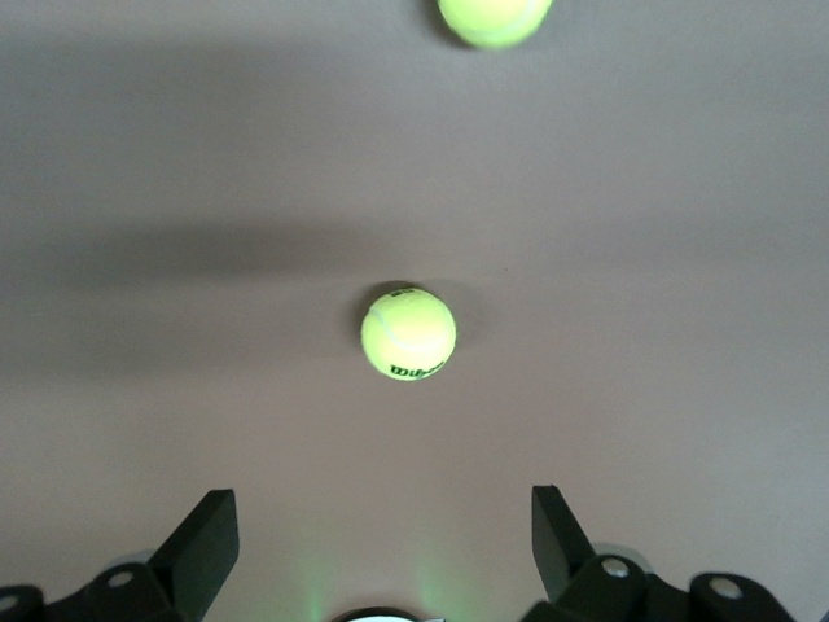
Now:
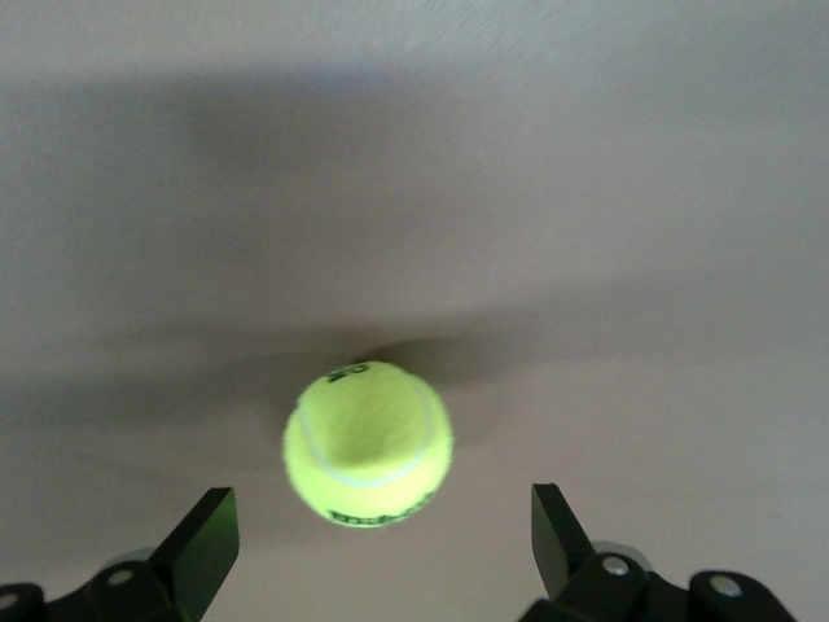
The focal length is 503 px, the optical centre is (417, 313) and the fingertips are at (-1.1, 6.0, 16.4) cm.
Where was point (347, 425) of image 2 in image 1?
[404, 318]
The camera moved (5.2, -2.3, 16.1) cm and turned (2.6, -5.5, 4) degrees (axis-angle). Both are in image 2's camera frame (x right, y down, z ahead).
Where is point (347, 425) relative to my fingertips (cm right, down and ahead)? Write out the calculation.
In image 1: (404, 318)
Lens distortion: small
Corrected for the turn = (404, 318) rotated by (-2.6, 5.5, -4) degrees = (454, 340)
Parallax in x = 454 - 347 = 107 px
Pixels from centre = 454 - 417 = 37 px
Depth = (focal length × move right - pixels from centre × move ahead) / parallax = (503 × 5.2 - 37 × 16.1) / 107 = (2615.6 - 595.7) / 107 = 2019.9 / 107 = 18.9 cm
Right of the camera = (x - centre x) × depth / focal length = (347 - 417) × 18.9 / 503 = -2.6 cm
Down from the camera = (y - centre y) × depth / focal length = (425 - 313) × 18.9 / 503 = 4.2 cm
From the fingertips = (right, down, depth) - fingertips = (-2.6, 4.2, 18.9) - (-1.1, 6.0, 16.4) = (-1.5, -1.8, 2.5) cm
Is that point where the fingertips would close? no
